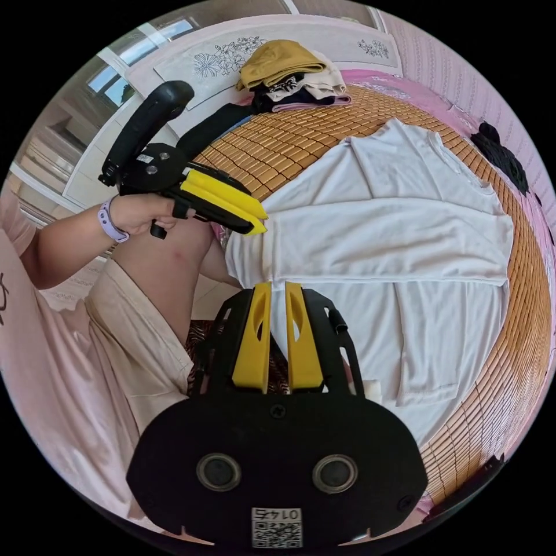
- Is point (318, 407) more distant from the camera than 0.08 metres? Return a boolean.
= false
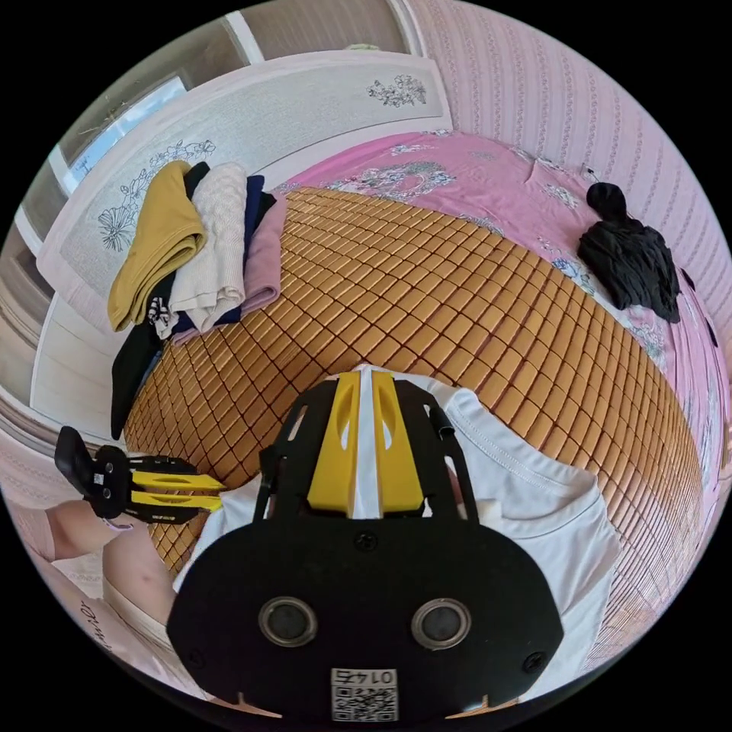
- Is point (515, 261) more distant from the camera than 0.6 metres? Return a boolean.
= false
